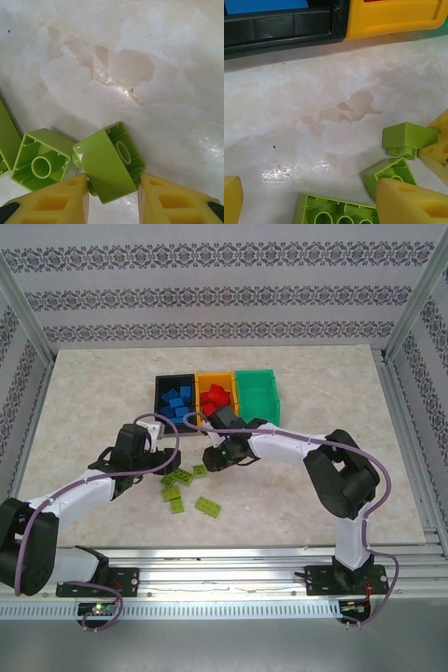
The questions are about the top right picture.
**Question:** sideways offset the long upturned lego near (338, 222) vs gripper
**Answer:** Right 2.0 centimetres.

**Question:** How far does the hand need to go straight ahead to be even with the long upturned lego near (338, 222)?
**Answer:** 2.5 centimetres.

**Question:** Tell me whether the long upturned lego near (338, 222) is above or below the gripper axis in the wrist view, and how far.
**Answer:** Down 5.8 centimetres.

